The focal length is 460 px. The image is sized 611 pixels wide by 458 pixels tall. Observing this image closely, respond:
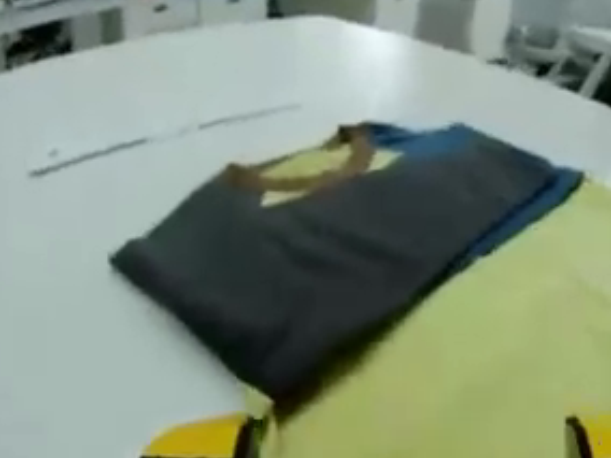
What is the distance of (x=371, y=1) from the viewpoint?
8.885ft

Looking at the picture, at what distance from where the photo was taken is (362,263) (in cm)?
25.4

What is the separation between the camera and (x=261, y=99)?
20.30 inches

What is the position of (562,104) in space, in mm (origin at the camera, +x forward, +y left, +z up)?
(551, -354, 180)

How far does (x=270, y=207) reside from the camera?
0.31 m

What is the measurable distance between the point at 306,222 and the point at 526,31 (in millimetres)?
3276

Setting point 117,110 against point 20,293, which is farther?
point 117,110

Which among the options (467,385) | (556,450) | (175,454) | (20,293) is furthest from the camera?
(20,293)

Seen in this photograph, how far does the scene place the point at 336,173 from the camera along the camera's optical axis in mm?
350

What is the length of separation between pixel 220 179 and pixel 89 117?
10.16 inches

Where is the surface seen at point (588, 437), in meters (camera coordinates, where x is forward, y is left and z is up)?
(0.081, -0.061, -0.048)

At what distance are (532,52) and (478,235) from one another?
3114 millimetres

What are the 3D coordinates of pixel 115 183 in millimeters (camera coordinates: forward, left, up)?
(353, 159, 36)

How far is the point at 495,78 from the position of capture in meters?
0.64

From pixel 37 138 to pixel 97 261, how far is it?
272mm

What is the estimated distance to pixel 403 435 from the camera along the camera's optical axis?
6.70 inches

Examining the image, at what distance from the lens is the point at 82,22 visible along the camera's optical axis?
404.8 centimetres

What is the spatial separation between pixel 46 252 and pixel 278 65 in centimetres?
46.7

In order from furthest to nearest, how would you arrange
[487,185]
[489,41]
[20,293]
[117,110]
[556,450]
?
[489,41], [117,110], [487,185], [20,293], [556,450]

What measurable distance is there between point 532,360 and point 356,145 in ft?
0.81

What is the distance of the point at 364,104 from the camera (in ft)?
1.66

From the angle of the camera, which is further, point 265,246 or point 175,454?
point 265,246

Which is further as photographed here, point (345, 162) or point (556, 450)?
point (345, 162)
